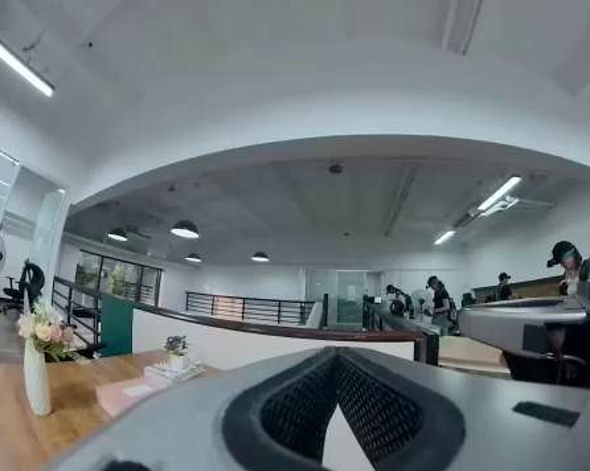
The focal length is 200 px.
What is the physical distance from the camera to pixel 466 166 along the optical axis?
2.55 meters

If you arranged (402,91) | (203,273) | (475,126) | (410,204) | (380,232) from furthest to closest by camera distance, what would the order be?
1. (203,273)
2. (380,232)
3. (410,204)
4. (402,91)
5. (475,126)

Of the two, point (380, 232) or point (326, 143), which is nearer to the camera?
point (326, 143)

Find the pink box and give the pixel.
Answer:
[125, 394]

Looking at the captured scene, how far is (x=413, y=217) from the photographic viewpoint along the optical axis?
459.3 cm

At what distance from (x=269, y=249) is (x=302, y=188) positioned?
2.75m

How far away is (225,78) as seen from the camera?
6.067ft

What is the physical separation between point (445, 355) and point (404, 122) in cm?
166.7

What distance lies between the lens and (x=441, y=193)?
3457mm

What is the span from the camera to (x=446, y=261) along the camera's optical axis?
4.96 metres

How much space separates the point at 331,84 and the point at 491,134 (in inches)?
48.74

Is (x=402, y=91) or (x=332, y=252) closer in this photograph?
(x=402, y=91)

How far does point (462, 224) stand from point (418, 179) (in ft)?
5.62

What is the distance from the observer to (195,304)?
6.58 metres

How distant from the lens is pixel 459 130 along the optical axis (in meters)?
0.94

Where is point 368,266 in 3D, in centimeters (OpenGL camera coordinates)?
(214.3, -91.6, -552.8)

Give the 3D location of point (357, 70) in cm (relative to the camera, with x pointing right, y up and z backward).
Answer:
(44.4, 134.6, -130.8)

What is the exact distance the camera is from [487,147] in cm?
90.7
